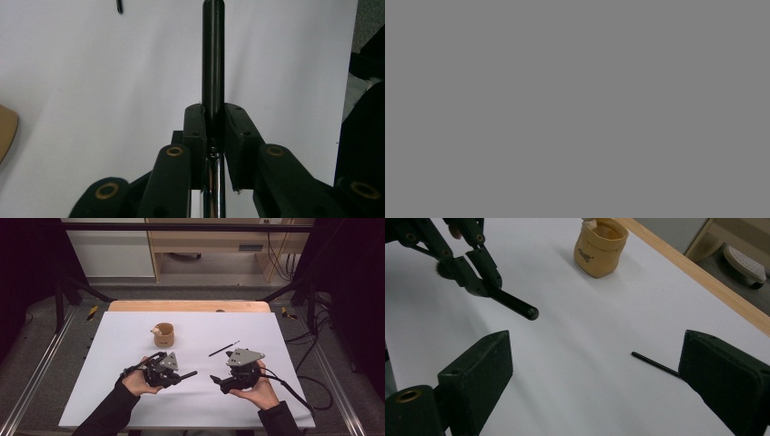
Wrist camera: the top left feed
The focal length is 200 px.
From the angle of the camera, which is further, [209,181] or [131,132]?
[131,132]

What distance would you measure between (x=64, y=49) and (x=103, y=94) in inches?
2.97

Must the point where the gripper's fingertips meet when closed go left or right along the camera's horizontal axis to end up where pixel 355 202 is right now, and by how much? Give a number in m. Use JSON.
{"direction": "right", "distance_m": 0.034}

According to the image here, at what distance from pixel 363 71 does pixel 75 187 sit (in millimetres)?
625

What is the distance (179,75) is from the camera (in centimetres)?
20.5

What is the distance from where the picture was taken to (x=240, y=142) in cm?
7.2

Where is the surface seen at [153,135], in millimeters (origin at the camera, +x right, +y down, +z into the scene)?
(-39, 25, 191)

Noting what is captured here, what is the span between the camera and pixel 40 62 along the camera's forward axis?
0.217 metres

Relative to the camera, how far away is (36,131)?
19.7cm

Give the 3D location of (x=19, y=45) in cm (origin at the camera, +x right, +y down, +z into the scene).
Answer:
(-19.8, -7.2, 22.3)

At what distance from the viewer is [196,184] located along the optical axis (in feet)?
0.240

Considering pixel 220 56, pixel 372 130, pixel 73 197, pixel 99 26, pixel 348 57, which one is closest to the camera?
pixel 220 56

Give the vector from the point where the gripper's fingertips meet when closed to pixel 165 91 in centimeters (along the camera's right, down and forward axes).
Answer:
(-3.7, -2.5, 8.8)

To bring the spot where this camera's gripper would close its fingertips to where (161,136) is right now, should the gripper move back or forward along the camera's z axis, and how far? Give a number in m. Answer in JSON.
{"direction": "forward", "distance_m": 0.076}

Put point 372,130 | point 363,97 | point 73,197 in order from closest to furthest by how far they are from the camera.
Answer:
point 73,197
point 372,130
point 363,97

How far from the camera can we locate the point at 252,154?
0.237ft

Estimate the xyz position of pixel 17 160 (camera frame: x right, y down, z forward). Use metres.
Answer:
(-0.170, 0.050, 0.190)

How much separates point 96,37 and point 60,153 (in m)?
0.130

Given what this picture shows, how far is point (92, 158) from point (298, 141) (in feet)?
0.641

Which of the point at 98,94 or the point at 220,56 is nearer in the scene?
the point at 220,56

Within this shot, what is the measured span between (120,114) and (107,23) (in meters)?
0.112

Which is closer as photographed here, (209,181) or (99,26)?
(209,181)

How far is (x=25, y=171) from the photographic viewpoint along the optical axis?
187 mm

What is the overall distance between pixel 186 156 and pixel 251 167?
0.026 metres

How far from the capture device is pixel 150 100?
20.0 centimetres

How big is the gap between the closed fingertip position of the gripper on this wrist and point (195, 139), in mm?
43

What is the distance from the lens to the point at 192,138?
2.83 inches
